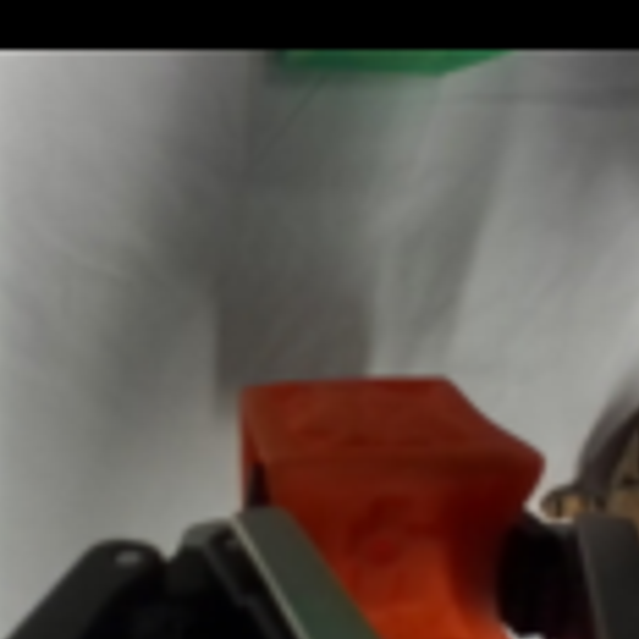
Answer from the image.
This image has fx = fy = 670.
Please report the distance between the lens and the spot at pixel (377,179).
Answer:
242 millimeters
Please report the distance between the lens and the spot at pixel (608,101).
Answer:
253 millimeters
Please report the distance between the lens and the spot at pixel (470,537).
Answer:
132 millimeters
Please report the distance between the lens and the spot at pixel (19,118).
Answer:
214 millimeters
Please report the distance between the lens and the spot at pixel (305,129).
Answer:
234 millimeters
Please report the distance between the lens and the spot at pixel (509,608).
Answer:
133 millimeters
